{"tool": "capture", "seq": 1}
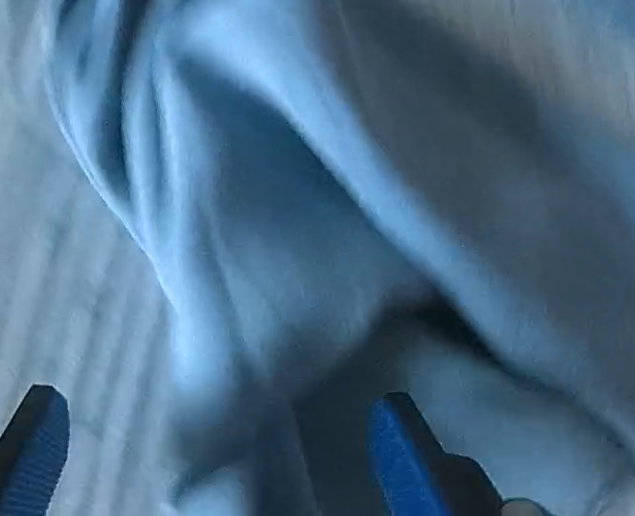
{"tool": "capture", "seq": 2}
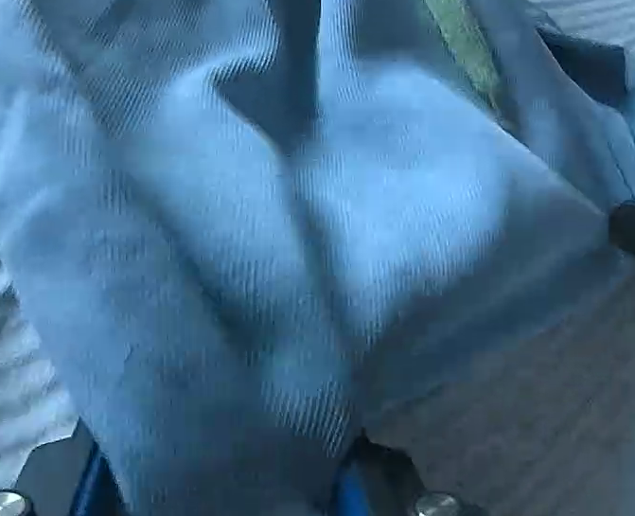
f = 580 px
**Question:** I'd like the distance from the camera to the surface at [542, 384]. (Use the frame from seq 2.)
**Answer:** 18.1 cm.

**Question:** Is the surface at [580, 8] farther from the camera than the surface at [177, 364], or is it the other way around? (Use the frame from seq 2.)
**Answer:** The surface at [580, 8].

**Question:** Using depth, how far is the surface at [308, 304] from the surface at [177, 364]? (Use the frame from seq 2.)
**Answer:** 2.9 cm.

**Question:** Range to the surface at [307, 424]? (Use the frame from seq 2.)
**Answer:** 10.4 cm.

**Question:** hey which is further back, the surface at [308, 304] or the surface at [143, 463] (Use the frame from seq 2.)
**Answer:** The surface at [308, 304].

